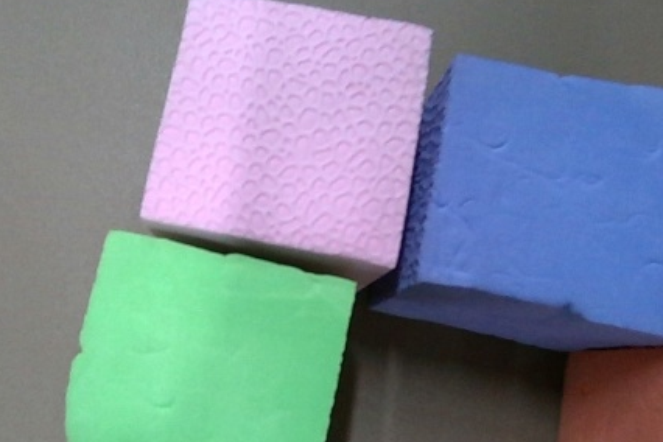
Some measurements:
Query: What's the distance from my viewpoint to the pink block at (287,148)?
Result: 0.139 meters, roughly.
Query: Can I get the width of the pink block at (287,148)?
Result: Around 0.058 meters, I'd say.
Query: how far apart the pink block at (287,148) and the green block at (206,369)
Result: The distance is about 0.053 meters.
